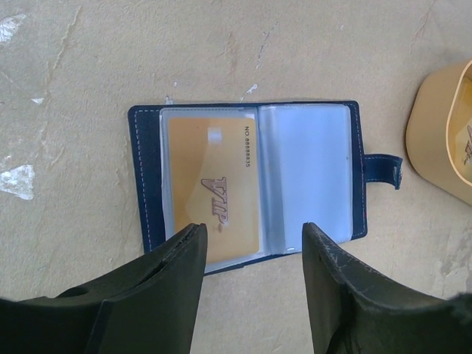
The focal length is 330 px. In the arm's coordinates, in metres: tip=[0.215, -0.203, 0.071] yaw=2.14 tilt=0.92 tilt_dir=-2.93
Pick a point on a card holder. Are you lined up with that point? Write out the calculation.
Card holder: pixel (253, 169)
Where the gripper would land if lowered vertically: (221, 218)
Gap right in the image ≈ 0.020 m
Gap up in the image ≈ 0.029 m
Image right, in the arm's axes = (cos(yaw), sin(yaw)) = (cos(2.14), sin(2.14)) = (-0.539, 0.842)
Image up, in the arm's axes = (-sin(yaw), cos(yaw)) = (-0.842, -0.539)
Move = gap right × image right + gap up × image up = 0.020 × (-0.539, 0.842) + 0.029 × (-0.842, -0.539) = (-0.035, 0.001) m
Target = tip + move = (0.215, -0.203) + (-0.035, 0.001) = (0.180, -0.202) m
Length of the move = √((-0.035)² + 0.001²) = 0.035 m
Lined up (within 0.02 m)? 0.035 ≥ 0.02, so no
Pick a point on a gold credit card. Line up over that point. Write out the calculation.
Gold credit card: pixel (210, 142)
Where the gripper would land if lowered vertically: (221, 218)
Gap right in the image ≈ -0.009 m
Gap up in the image ≈ 0.044 m
Image right, in the arm's axes = (cos(yaw), sin(yaw)) = (cos(2.14), sin(2.14)) = (-0.539, 0.842)
Image up, in the arm's axes = (-sin(yaw), cos(yaw)) = (-0.842, -0.539)
Move = gap right × image right + gap up × image up = -0.009 × (-0.539, 0.842) + 0.044 × (-0.842, -0.539) = (-0.032, -0.031) m
Target = tip + move = (0.215, -0.203) + (-0.032, -0.031) = (0.183, -0.234) m
Length of the move = √((-0.032)² + (-0.031)²) = 0.045 m
Lined up before moving (within 0.02 m)? 0.045 ≥ 0.02, so no
